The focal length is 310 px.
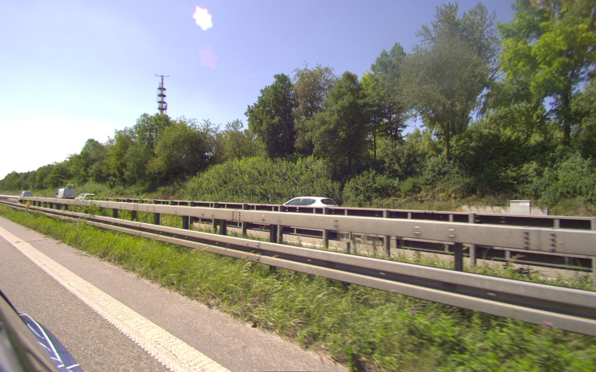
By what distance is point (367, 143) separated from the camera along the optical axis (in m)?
35.9

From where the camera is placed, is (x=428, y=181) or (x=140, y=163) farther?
(x=140, y=163)

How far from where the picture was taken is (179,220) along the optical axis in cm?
861

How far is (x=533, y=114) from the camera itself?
41.8 metres

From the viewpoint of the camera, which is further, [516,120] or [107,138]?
[107,138]

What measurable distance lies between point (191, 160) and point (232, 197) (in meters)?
20.6

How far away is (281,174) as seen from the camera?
36721mm

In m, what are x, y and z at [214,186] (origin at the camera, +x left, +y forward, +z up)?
(11.05, 43.68, -0.22)

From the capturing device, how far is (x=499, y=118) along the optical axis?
5091 cm

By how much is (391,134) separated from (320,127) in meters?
7.87

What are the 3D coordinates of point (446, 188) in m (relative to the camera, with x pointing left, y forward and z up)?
(-12.71, 25.77, -0.29)

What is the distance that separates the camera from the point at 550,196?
2025cm

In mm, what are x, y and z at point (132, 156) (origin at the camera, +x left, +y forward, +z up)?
(33747, 64730, 5754)

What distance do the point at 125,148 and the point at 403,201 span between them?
66.0 metres

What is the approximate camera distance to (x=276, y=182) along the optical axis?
37.3 meters

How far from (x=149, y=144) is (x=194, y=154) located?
13.3 meters

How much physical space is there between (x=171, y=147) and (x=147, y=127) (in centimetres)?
1280

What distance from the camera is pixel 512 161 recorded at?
2389 cm

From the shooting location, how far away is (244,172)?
42.9 m

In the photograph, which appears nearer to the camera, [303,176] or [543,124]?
[303,176]

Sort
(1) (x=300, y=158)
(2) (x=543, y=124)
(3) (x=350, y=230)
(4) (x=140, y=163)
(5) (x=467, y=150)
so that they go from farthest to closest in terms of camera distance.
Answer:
(4) (x=140, y=163) → (2) (x=543, y=124) → (1) (x=300, y=158) → (5) (x=467, y=150) → (3) (x=350, y=230)

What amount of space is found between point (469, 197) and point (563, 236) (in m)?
24.5

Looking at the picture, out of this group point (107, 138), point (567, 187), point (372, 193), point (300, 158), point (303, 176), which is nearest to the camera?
point (567, 187)
